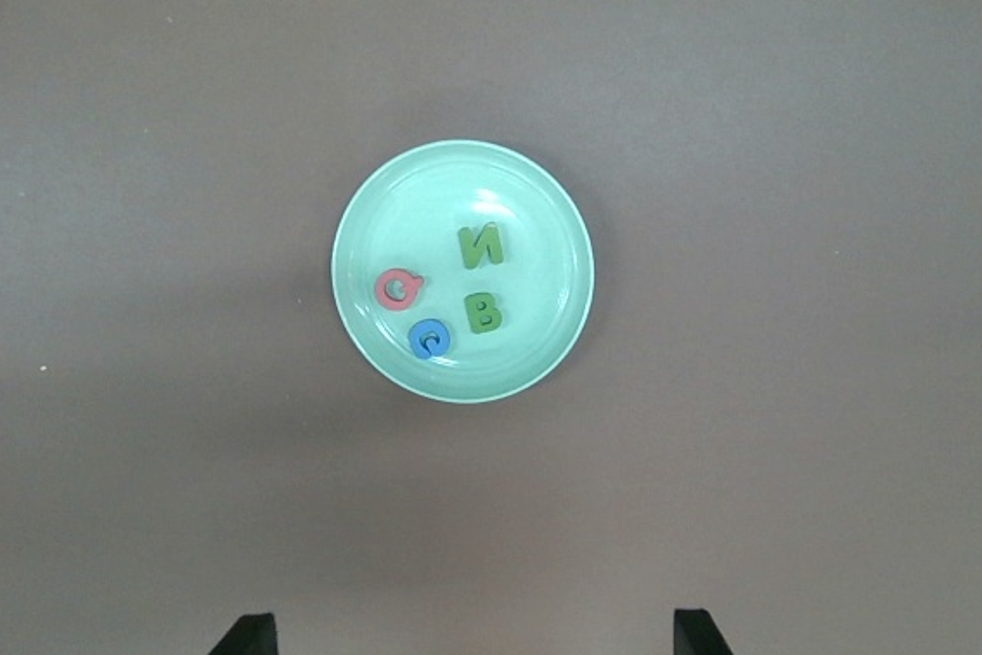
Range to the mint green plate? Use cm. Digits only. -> 51.6
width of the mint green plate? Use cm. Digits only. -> 19.8
